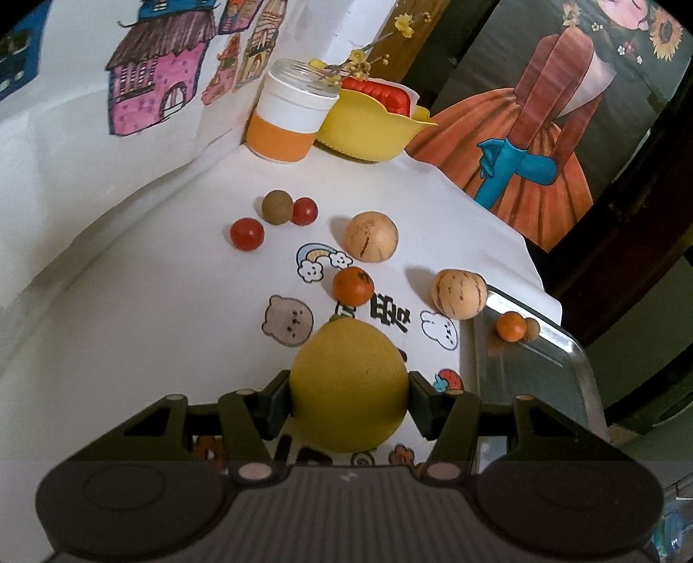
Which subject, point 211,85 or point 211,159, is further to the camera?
point 211,159

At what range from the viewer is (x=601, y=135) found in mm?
613

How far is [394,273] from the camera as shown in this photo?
0.949 ft

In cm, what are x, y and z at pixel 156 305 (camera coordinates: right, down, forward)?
(-11.2, 0.3, 16.3)

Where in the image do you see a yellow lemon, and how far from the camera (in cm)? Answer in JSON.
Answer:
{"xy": [349, 385], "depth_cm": 11.8}

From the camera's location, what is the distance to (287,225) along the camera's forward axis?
266 millimetres

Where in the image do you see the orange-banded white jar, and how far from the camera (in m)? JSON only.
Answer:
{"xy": [291, 113], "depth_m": 0.286}

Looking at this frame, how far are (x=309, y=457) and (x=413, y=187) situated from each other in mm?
413

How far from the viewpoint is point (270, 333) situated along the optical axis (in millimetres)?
190

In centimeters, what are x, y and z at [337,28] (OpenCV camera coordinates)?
(-2.0, -46.7, 40.5)

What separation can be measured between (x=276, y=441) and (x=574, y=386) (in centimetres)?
34.2

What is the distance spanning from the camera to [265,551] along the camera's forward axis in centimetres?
3.7

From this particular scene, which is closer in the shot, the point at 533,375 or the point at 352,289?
the point at 352,289

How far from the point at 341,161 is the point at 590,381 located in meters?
0.434

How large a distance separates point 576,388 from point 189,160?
453 millimetres

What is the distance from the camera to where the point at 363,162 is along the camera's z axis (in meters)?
0.440

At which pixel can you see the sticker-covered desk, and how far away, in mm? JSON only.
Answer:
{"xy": [129, 345], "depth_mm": 140}

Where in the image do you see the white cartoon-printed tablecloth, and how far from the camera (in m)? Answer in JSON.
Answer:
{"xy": [181, 276], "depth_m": 0.184}

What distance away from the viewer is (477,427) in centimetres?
7.8

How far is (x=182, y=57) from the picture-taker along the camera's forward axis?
0.415 ft

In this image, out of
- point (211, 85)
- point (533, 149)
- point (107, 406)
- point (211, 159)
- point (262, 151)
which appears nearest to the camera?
point (107, 406)
